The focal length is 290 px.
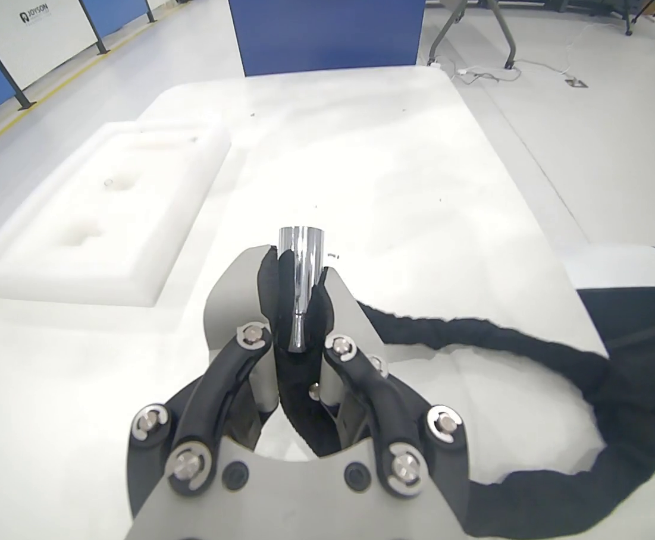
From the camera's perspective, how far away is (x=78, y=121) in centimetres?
198.9

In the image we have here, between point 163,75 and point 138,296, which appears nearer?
point 138,296

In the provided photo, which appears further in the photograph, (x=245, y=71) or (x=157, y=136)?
(x=245, y=71)

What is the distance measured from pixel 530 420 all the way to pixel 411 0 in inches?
28.13

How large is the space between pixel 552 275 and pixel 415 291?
125 mm

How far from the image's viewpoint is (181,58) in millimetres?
2708

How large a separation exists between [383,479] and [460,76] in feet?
8.73

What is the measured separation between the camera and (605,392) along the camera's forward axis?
0.611 feet

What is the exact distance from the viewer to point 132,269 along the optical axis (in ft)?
0.75

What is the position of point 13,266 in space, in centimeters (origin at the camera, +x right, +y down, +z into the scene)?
(-31.1, -0.4, 23.9)

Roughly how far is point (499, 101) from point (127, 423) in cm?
237.6

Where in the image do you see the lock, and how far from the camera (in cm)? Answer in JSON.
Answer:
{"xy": [300, 260], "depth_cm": 11.6}

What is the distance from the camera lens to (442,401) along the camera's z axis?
0.20 metres

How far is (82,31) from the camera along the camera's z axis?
287.7cm

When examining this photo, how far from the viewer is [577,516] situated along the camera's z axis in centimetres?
14.8

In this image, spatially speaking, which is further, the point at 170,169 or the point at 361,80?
the point at 361,80

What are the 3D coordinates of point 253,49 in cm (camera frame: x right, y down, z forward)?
(-17.2, -51.7, 64.2)

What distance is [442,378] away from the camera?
20.7 centimetres
